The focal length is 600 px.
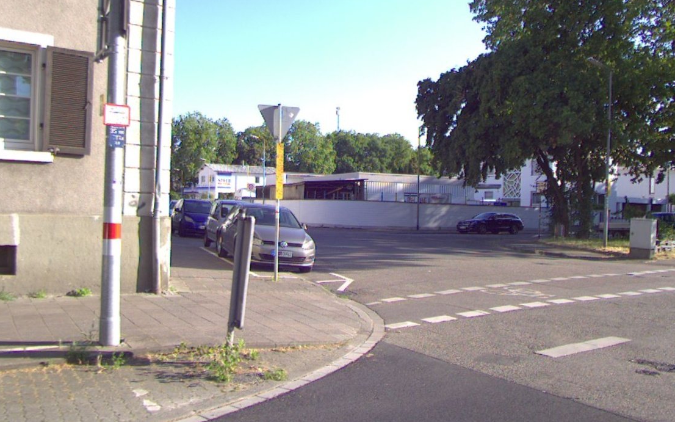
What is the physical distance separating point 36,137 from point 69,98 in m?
0.72

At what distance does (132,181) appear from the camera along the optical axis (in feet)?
29.4

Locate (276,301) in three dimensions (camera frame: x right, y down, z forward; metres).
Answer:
(-0.92, 1.29, 8.91)

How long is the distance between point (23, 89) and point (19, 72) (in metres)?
0.32

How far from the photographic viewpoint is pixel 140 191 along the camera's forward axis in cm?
906

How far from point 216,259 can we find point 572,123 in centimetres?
1481

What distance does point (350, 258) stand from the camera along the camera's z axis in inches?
610

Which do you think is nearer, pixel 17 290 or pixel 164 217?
pixel 17 290

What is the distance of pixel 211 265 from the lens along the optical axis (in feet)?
40.5

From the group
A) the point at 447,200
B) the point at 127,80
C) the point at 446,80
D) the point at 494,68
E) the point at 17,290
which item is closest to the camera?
the point at 17,290

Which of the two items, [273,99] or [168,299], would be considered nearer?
[168,299]

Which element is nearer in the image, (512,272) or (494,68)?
(512,272)

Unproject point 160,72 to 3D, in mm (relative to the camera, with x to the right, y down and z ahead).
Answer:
(-2727, -2042, 9121)

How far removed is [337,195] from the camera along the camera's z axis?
1543 inches

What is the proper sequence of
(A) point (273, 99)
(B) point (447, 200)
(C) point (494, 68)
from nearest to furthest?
(A) point (273, 99) → (C) point (494, 68) → (B) point (447, 200)

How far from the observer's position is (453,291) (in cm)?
1043

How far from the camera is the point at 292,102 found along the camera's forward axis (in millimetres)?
11518

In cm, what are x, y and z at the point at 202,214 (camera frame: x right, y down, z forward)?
(-541, 12, 2386)

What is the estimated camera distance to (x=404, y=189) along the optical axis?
141 feet

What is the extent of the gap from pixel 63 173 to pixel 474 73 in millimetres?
21635

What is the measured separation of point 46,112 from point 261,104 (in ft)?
13.4

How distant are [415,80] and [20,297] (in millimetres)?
25325

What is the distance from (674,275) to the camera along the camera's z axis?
13457 mm
